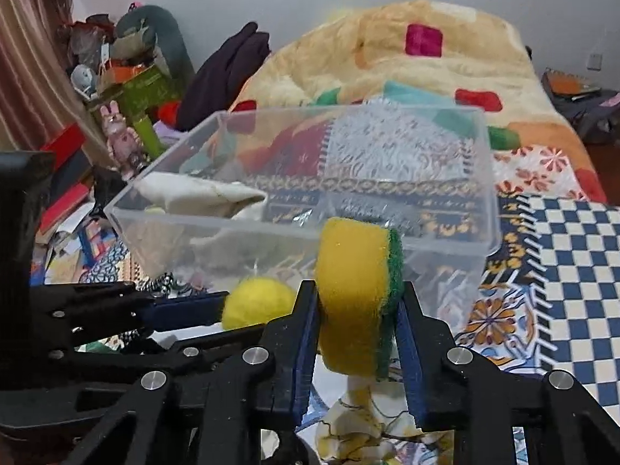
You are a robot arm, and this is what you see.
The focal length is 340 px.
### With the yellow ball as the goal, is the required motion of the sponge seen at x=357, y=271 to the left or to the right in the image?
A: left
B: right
A

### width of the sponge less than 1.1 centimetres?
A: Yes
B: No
B

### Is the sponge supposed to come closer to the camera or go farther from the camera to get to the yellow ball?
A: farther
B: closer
A

